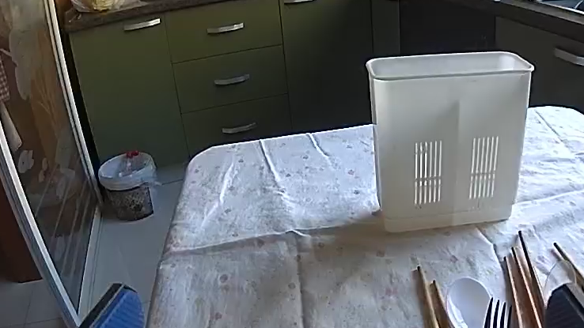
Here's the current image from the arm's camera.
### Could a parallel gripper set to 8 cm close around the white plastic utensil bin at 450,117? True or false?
False.

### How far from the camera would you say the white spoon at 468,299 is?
It's about 36.9 cm away.

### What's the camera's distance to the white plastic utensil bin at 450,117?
Estimated at 41.0 cm.

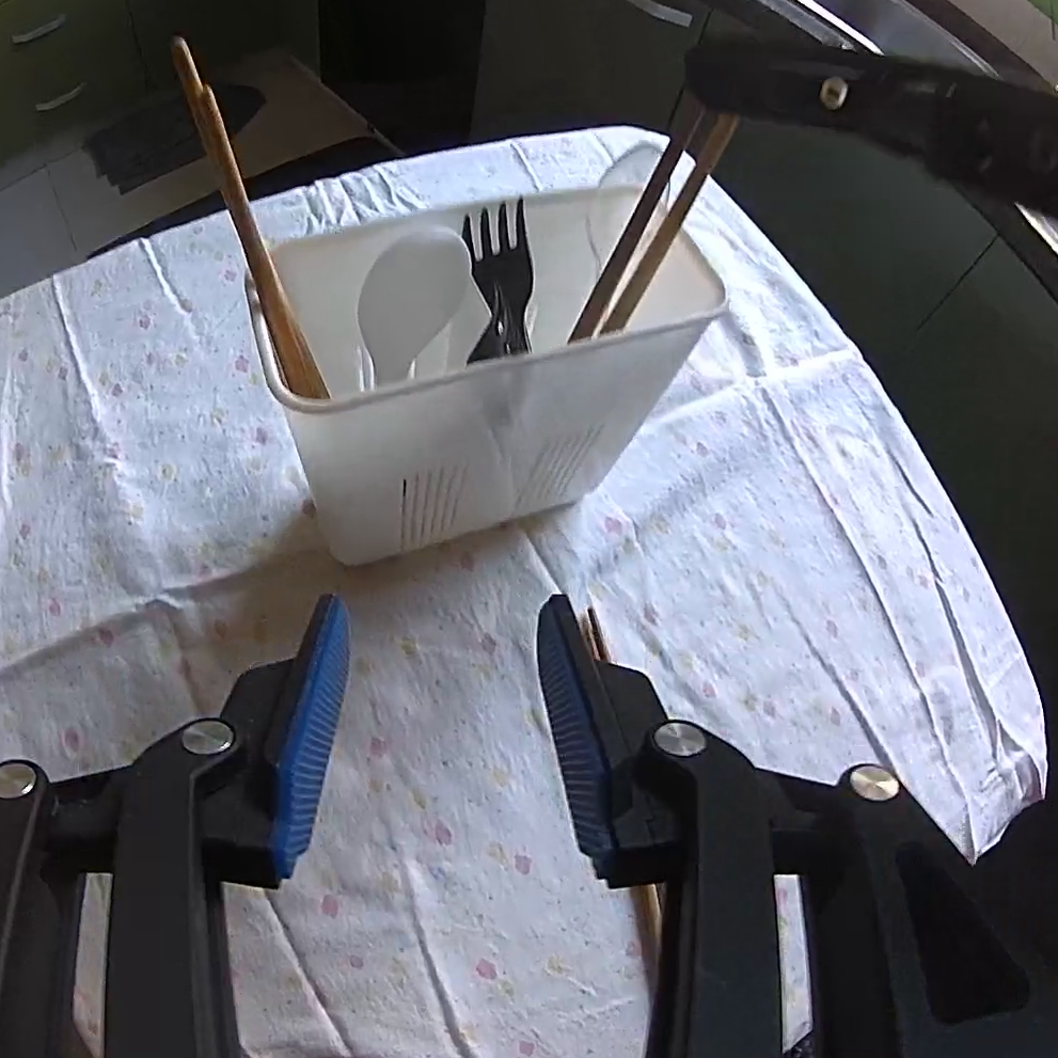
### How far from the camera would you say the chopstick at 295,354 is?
It's about 18.6 cm away.

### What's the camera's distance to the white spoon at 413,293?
Estimated at 21.4 cm.

